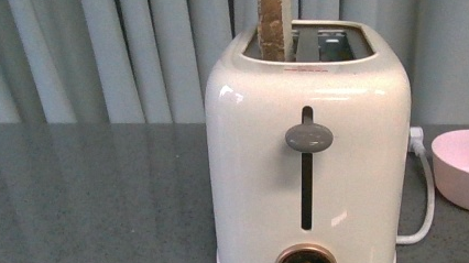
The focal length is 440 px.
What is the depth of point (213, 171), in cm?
26.7
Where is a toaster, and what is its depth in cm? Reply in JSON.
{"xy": [309, 130], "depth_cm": 21.6}
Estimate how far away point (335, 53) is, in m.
0.37
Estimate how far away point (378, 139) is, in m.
0.24
